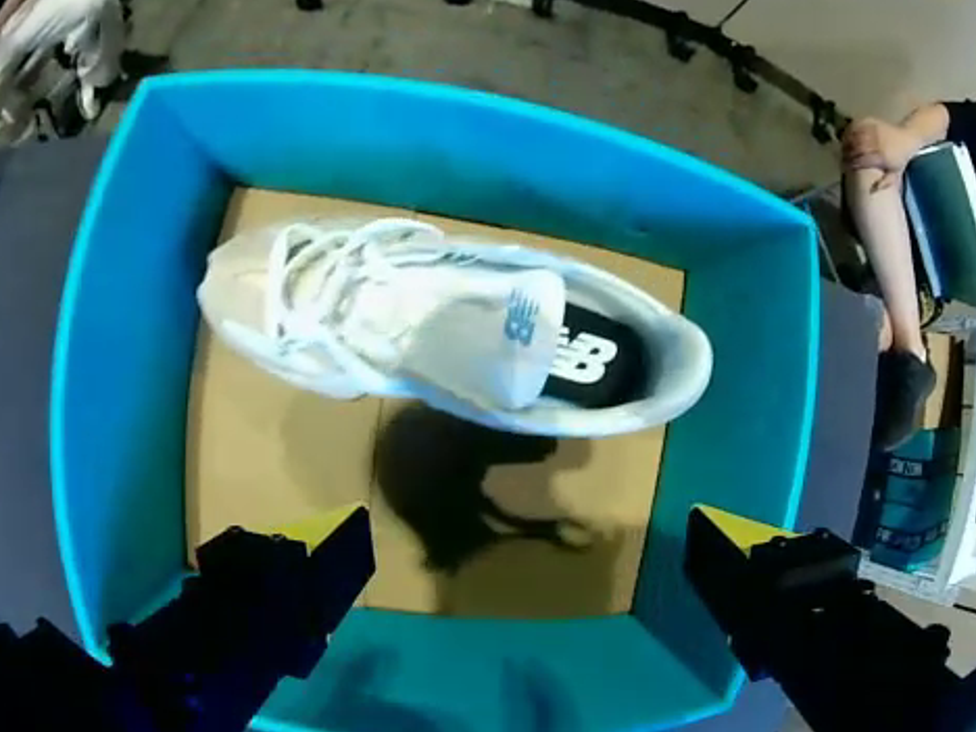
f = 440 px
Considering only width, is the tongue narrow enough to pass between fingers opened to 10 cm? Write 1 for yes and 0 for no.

1

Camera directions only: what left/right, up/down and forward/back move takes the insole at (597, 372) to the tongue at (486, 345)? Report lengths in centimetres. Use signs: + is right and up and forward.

(-5.9, 1.5, -7.3)

